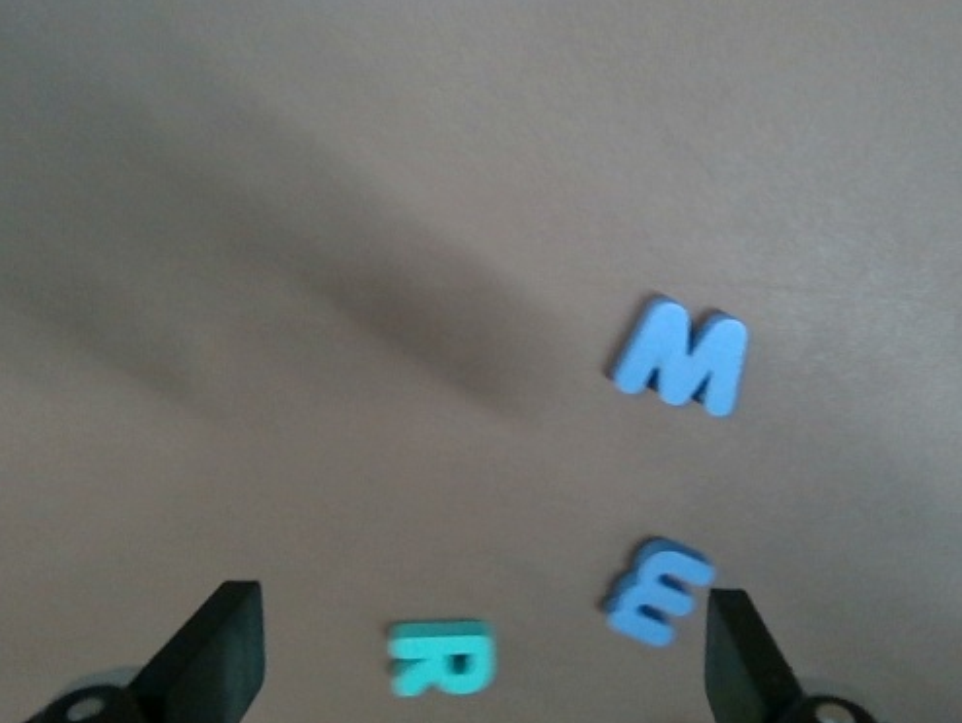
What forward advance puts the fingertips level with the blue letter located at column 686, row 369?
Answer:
Approximately 2.9 inches.
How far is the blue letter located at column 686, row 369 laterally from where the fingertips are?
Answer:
Close to 2.2 inches right.
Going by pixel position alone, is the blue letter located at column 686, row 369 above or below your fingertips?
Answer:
In the picture, the blue letter located at column 686, row 369 is above the fingertips.
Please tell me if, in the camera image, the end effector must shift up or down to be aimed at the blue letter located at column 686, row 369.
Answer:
Up, in the image.
